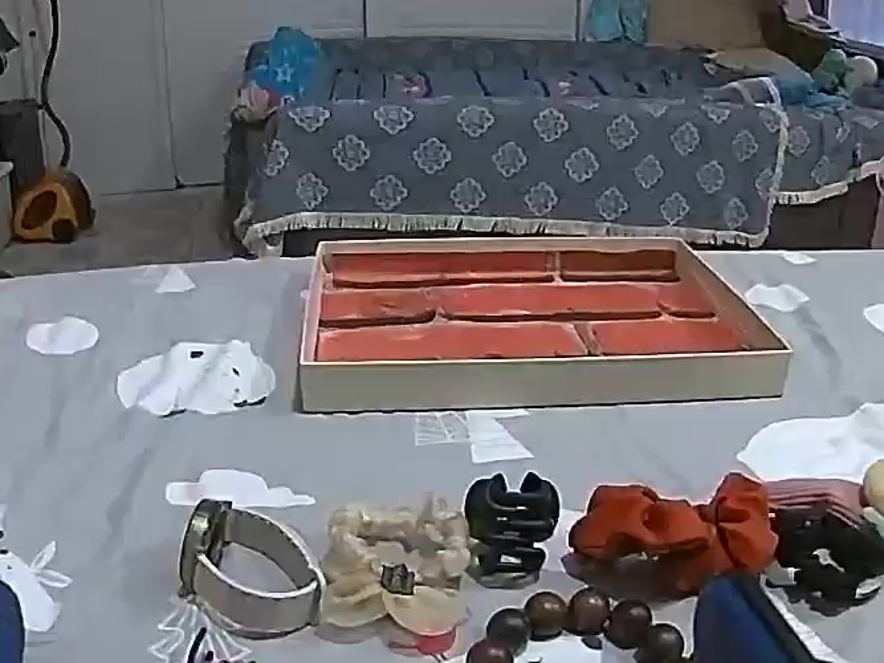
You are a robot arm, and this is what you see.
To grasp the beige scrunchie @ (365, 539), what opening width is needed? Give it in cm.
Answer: roughly 6.5 cm
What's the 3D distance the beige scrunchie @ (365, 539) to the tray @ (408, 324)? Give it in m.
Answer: roughly 0.273 m
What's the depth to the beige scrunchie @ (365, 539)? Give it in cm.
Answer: roughly 39.1 cm
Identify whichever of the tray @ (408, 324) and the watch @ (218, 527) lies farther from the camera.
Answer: the tray
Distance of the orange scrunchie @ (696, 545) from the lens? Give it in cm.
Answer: roughly 33.5 cm
